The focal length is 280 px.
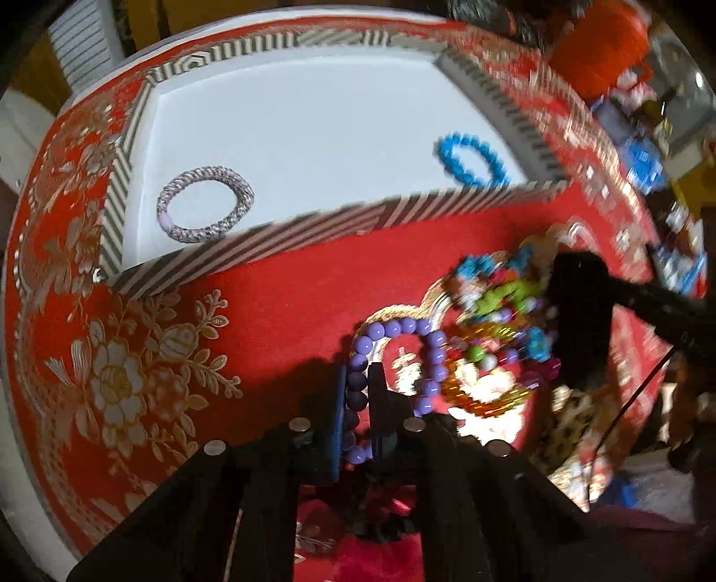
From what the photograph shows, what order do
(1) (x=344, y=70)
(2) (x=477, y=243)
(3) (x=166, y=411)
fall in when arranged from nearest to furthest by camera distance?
(3) (x=166, y=411) < (2) (x=477, y=243) < (1) (x=344, y=70)

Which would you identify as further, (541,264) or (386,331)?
(541,264)

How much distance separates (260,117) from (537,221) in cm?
23.8

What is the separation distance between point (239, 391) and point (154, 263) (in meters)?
0.074

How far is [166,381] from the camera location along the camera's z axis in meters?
0.115

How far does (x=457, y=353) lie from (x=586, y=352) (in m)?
0.097

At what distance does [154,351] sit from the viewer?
0.386 feet

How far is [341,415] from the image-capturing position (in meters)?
0.089

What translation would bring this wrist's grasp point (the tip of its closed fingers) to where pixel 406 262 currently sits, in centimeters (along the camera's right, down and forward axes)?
(2.8, -5.7, 2.6)

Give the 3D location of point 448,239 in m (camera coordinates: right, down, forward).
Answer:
(0.057, -0.039, 0.166)

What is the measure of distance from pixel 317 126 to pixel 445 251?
128 millimetres

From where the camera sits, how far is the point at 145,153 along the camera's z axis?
0.460 feet

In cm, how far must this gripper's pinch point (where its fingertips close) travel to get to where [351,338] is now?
1.8

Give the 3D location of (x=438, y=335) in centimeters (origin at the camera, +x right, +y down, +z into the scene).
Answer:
(4.3, 1.8, 14.2)

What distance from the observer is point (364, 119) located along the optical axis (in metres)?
0.180

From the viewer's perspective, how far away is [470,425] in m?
0.138

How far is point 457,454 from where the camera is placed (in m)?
0.066

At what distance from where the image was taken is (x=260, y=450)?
0.068 meters

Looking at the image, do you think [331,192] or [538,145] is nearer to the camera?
[331,192]

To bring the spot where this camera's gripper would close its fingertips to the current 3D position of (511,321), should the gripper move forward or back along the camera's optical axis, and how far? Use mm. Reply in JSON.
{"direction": "forward", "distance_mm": 23}

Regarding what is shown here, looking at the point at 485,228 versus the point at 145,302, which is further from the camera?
the point at 485,228

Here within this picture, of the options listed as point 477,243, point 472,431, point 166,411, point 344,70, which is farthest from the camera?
point 344,70

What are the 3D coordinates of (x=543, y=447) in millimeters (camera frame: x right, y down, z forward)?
(119, 95, 130)

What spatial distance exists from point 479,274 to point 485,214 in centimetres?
5.2

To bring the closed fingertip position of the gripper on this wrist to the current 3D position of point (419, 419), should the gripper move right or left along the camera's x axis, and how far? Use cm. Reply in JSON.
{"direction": "right", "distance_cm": 2.0}

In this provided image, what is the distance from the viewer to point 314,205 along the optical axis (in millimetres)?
153
